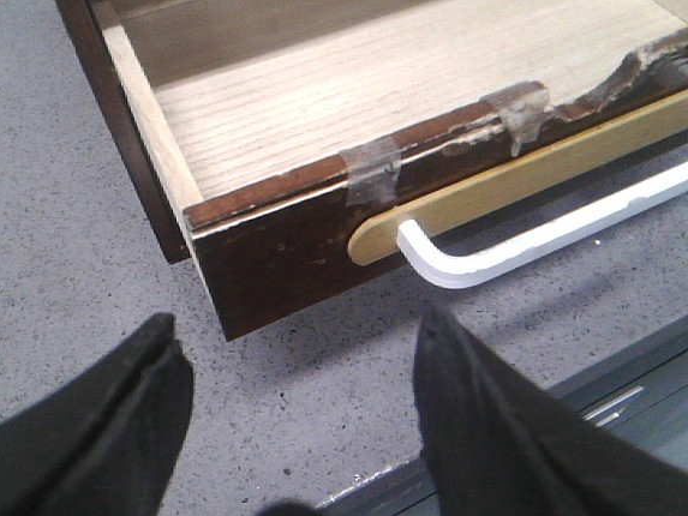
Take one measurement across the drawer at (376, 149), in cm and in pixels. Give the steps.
Physical size: about 25.2 cm
Edges: (120, 149), (636, 149)
Size in pixels = 636 - 120 = 516 px
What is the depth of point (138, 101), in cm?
25.1
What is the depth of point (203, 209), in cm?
18.7
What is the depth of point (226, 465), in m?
0.321
